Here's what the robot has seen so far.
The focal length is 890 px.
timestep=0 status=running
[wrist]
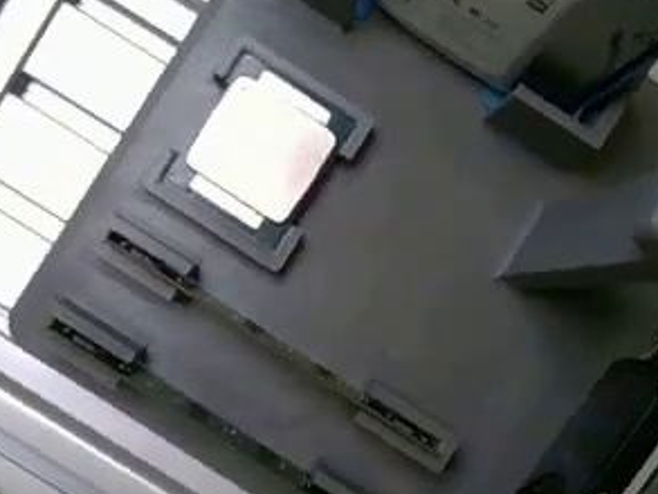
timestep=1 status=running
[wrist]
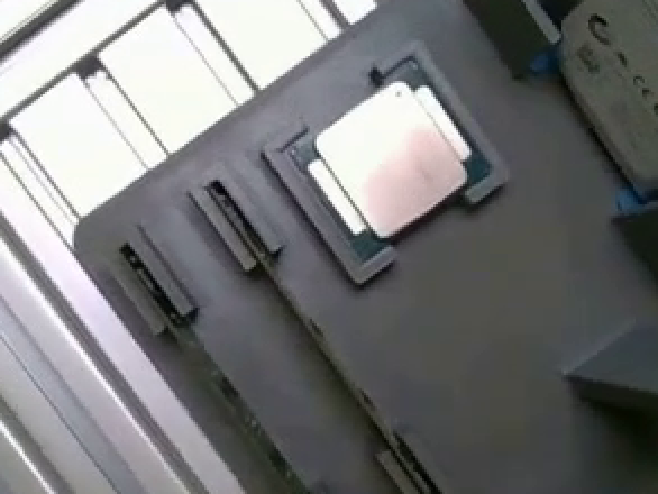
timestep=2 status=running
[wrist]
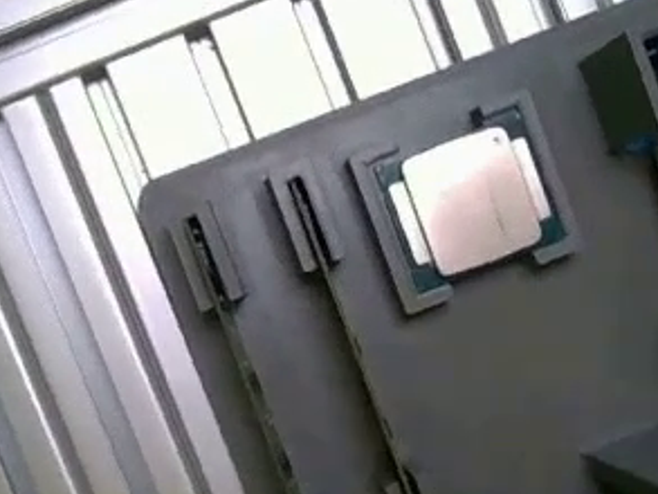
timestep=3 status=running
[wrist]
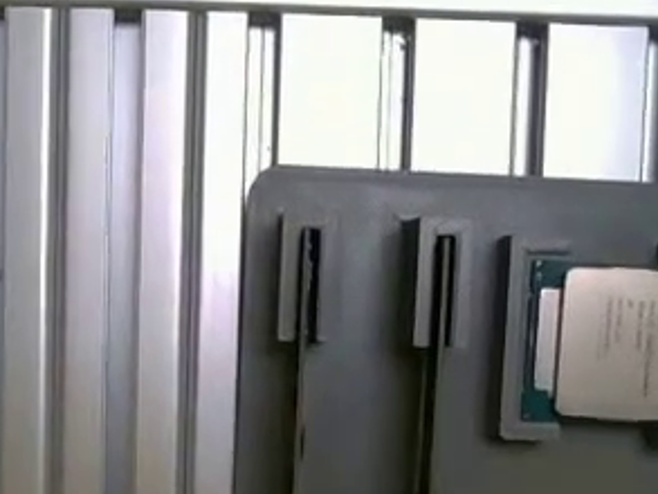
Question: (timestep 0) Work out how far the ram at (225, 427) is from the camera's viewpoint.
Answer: 0.318 m

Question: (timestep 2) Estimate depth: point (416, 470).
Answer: 0.293 m

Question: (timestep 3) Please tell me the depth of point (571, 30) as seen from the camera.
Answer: 0.279 m

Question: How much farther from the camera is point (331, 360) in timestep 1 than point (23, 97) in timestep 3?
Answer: 0.046 m

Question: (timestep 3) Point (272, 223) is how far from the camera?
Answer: 0.259 m

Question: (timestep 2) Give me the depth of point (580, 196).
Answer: 0.322 m

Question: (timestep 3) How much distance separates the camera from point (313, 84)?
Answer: 0.269 m

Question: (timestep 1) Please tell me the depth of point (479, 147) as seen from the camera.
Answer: 0.311 m

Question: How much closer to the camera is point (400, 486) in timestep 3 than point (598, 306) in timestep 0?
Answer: 0.077 m

